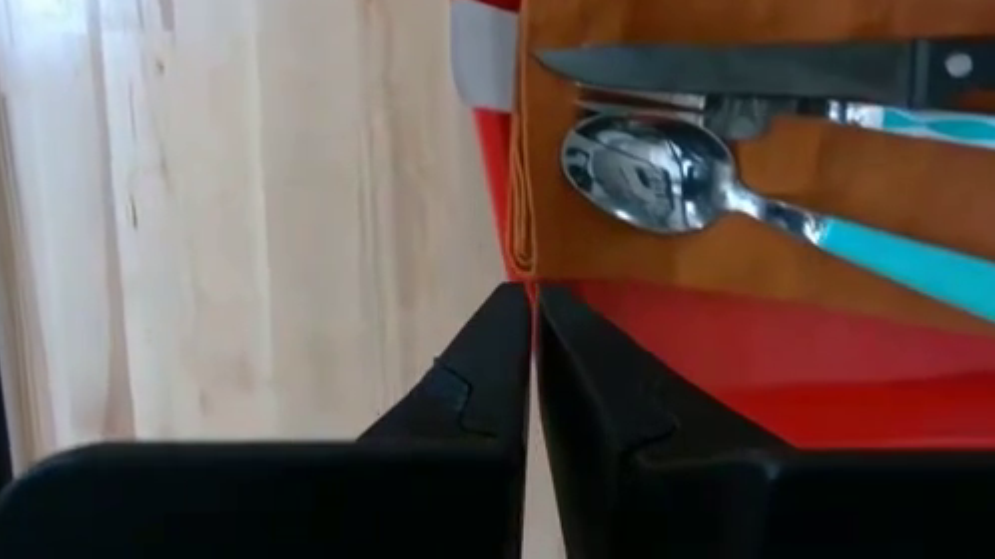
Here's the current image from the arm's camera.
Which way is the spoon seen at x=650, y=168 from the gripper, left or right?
right

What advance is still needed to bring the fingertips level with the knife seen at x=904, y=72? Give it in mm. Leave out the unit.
71

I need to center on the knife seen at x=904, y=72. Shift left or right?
right

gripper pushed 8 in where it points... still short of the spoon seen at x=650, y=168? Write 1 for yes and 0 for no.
0

